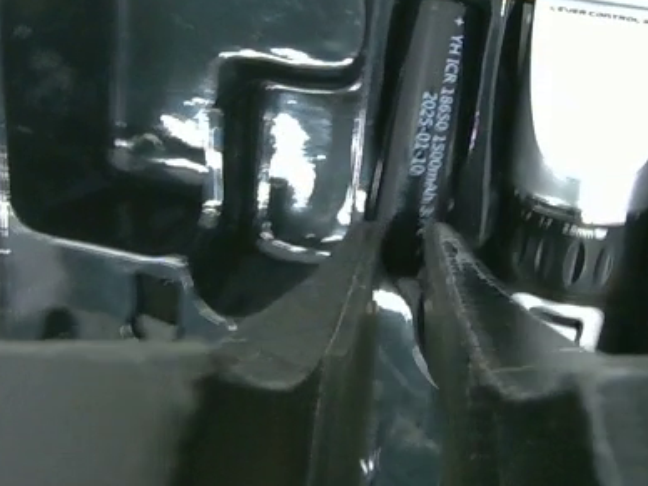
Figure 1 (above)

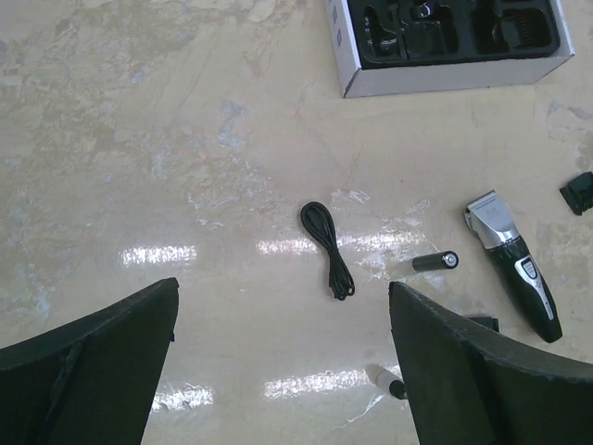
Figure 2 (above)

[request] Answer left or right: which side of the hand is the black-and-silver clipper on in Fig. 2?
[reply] right
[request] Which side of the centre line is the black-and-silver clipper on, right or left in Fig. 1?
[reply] right
